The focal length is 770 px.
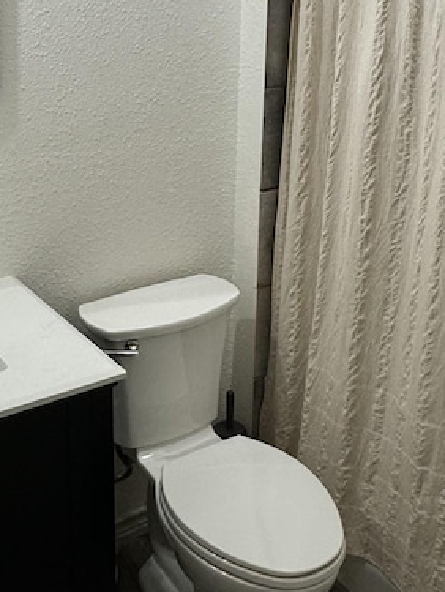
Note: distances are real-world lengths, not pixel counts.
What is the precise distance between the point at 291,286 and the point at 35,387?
36.2 inches

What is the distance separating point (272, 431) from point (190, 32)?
1.18 meters

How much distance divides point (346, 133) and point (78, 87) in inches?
26.3

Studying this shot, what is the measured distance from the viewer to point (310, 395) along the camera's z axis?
2.15 metres

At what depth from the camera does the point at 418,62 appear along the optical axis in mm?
1660

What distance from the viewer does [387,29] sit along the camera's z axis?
1686 mm

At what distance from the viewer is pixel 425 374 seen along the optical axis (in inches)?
70.5

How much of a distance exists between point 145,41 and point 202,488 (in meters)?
1.08

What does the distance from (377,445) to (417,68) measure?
927 mm

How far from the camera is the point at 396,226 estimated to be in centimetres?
181

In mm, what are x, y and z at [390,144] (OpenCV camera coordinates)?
(394, -357, 1765)

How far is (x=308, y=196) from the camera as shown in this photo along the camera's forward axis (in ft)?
6.66

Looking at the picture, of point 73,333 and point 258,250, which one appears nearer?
point 73,333

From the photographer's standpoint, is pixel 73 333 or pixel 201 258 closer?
pixel 73 333

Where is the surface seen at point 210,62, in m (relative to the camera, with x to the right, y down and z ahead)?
(-0.03, -0.63, 2.00)

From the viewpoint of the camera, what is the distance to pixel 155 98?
1935 millimetres

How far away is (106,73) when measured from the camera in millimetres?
1832

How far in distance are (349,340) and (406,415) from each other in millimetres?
221

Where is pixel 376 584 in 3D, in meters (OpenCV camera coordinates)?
(0.40, 0.73, 2.13)

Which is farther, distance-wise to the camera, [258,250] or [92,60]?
[258,250]

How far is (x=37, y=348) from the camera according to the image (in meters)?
1.52
